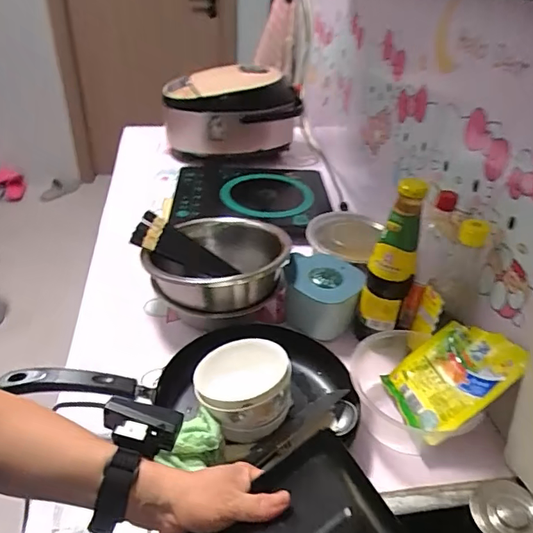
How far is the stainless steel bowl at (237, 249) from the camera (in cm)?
75.4
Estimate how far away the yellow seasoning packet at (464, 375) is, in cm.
59.7
